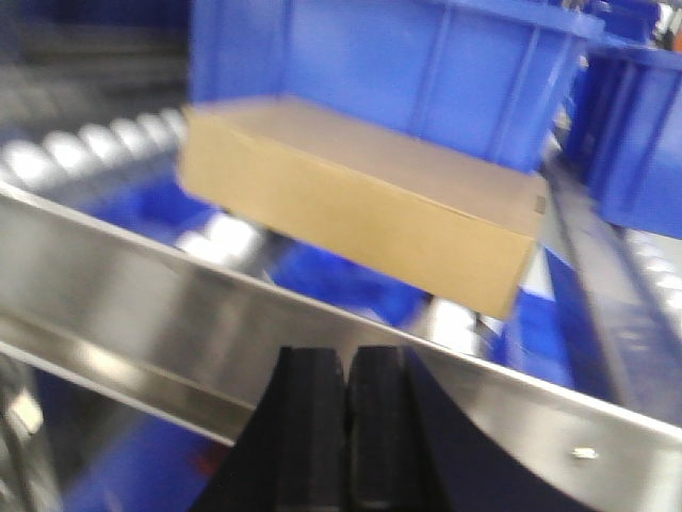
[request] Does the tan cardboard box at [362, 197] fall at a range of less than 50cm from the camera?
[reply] yes
